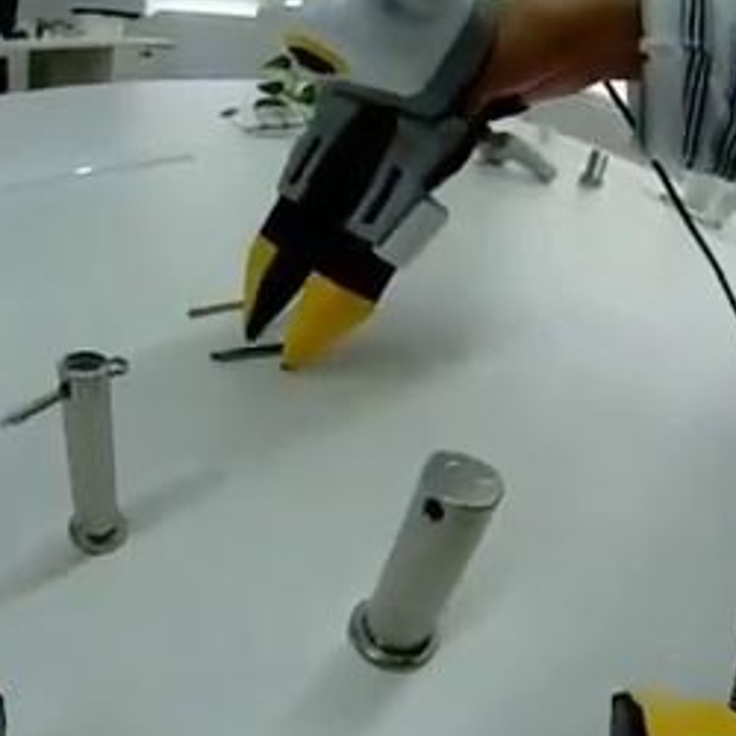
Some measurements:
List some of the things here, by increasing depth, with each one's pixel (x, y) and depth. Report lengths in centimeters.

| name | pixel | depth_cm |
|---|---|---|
| thin metal rod | [454, 496] | 13.5 |
| thin metal rod | [98, 525] | 18.4 |

